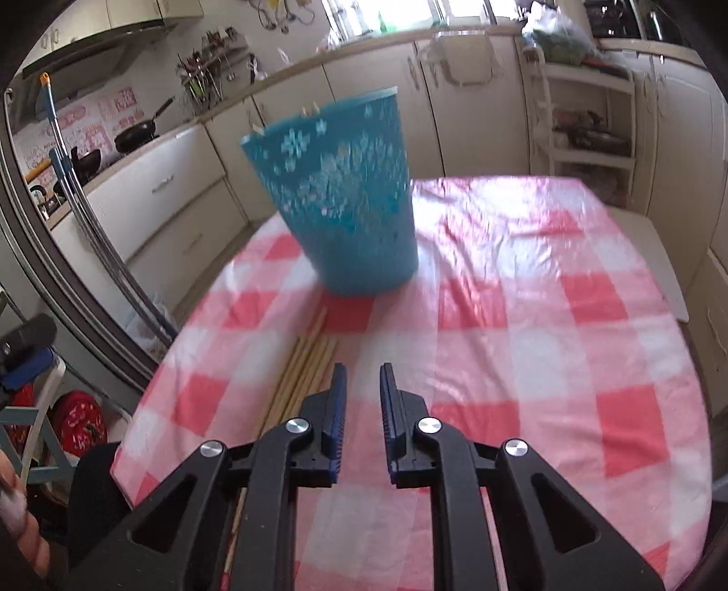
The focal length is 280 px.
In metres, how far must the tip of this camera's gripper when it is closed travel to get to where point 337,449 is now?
0.055

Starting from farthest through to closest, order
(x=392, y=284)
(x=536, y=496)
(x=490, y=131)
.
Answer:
1. (x=490, y=131)
2. (x=392, y=284)
3. (x=536, y=496)

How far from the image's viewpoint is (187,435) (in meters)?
0.182

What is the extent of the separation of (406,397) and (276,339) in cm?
17.1

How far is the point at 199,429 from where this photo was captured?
7.32 inches

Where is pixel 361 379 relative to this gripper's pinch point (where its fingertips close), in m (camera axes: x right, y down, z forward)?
(-0.003, 0.016, 0.060)

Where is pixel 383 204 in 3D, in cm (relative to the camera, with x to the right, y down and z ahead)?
(1.4, -7.1, 18.9)

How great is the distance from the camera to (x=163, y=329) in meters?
0.582

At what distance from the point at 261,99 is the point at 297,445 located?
1363mm

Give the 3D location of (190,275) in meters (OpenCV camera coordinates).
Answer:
(-0.839, -0.139, 1.162)

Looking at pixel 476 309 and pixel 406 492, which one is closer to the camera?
pixel 406 492

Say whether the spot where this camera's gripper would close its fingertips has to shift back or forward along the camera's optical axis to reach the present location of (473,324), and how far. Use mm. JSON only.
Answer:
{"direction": "forward", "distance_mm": 66}

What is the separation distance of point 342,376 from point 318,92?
47.22 inches

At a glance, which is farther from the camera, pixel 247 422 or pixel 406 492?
pixel 247 422

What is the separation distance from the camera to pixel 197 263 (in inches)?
47.15

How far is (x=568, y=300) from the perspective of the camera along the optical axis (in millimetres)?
180

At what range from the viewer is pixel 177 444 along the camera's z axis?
0.580ft

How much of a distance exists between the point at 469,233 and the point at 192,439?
1.073 feet

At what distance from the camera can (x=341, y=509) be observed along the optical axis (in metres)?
0.126

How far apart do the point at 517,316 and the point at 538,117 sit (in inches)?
37.63

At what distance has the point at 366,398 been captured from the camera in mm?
178

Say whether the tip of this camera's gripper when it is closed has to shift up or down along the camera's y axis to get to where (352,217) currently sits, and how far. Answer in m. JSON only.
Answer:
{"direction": "up", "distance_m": 0.096}

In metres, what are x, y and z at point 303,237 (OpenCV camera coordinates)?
(-0.047, -0.051, 0.208)

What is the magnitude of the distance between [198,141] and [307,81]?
0.636m

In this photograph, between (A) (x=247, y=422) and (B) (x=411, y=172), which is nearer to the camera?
(A) (x=247, y=422)

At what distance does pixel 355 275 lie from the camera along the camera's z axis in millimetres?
228

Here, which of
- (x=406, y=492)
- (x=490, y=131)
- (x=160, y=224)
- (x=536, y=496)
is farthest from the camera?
(x=160, y=224)
